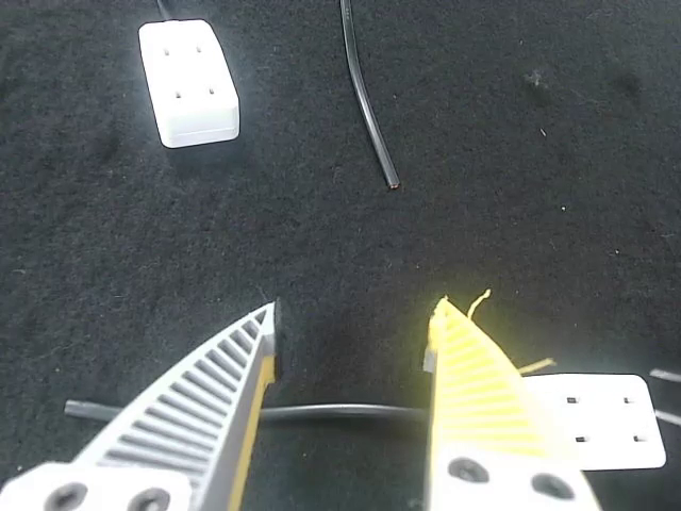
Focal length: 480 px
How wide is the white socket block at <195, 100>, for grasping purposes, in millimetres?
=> 29
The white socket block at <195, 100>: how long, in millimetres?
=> 48
